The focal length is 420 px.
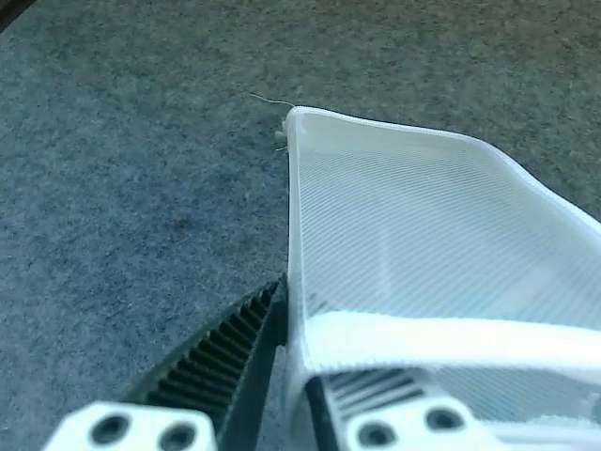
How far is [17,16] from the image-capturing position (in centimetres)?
41.9

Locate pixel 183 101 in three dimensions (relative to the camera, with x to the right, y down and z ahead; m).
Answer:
(-0.102, -0.110, 0.367)

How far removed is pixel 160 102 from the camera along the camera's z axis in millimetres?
367

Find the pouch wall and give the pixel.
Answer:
[423,226]

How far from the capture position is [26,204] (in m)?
0.33

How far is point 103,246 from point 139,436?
0.27 meters

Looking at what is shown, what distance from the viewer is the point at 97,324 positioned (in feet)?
0.95

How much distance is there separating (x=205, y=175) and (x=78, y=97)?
0.474ft

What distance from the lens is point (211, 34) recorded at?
398 mm

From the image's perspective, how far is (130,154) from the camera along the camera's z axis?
346mm

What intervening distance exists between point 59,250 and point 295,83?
0.23 m

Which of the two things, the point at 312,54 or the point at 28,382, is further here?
the point at 312,54

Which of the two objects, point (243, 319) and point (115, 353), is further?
point (115, 353)

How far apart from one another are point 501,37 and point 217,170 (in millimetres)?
282

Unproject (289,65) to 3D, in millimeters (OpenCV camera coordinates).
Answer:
(-10, -145, 378)

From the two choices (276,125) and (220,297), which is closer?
(220,297)

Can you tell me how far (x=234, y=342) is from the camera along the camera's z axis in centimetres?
9.9

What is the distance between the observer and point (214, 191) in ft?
1.08
